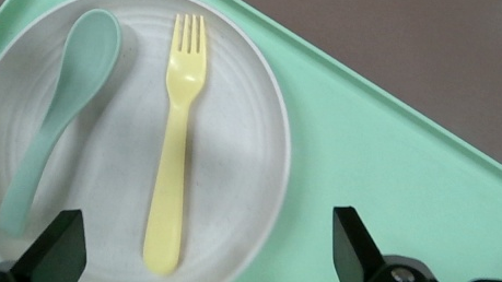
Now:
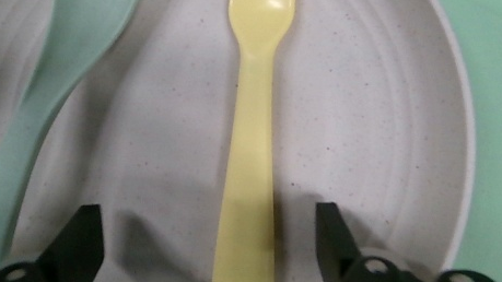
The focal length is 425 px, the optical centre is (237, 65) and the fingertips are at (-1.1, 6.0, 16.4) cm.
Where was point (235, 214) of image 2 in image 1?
[161, 200]
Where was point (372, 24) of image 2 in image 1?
[249, 91]
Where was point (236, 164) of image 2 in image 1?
[164, 170]
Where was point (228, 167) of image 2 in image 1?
[158, 172]
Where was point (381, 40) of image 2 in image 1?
[254, 101]
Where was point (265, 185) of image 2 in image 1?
[180, 183]
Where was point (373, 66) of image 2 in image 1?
[249, 115]
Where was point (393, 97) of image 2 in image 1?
[258, 135]
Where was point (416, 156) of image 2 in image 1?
[266, 170]
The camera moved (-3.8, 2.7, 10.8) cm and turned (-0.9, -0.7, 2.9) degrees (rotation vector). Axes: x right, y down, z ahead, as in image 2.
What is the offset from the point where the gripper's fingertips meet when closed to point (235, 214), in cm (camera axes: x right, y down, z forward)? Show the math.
Same point in image 1: (161, 200)
Lens distortion: small
Corrected for the turn = (161, 200) rotated by (0.9, 0.7, -2.9) degrees = (173, 196)
Parallax in x = 173 - 235 = -62 px
Pixels from centre = 173 - 237 = -64 px
Depth = (focal length × move right - pixels from centre × move ahead) / parallax = (425 × (-3.8) - (-64) × 10.8) / (-62) = (-1615 - (-691.2)) / (-62) = -923.8 / (-62) = 14.9 cm
Right of the camera = (x - centre x) × depth / focal length = (235 - 237) × 14.9 / 425 = -0.1 cm
Down from the camera = (y - centre y) × depth / focal length = (214 - 65) × 14.9 / 425 = 5.2 cm
Offset = (right, down, depth) - fingertips = (-0.1, 5.2, 14.9) - (-1.1, 6.0, 16.4) = (1.0, -0.8, -1.5) cm
Is that point where the fingertips would close? yes
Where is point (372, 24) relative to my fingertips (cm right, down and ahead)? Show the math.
Same point in image 1: (249, 91)
Lens distortion: small
Corrected for the turn = (249, 91) rotated by (0.9, 0.7, -2.9) degrees = (255, 84)
Parallax in x = 255 - 372 = -117 px
Pixels from centre = 255 - 237 = 18 px
Depth = (focal length × move right - pixels from centre × move ahead) / parallax = (425 × (-3.8) - 18 × 10.8) / (-117) = (-1615 - 194.4) / (-117) = -1809.4 / (-117) = 15.5 cm
Right of the camera = (x - centre x) × depth / focal length = (372 - 237) × 15.5 / 425 = 4.9 cm
Down from the camera = (y - centre y) × depth / focal length = (24 - 65) × 15.5 / 425 = -1.5 cm
Offset = (right, down, depth) - fingertips = (4.9, -1.5, 15.5) - (-1.1, 6.0, 16.4) = (6.0, -7.5, -0.9) cm
Is that point where the fingertips would close? no
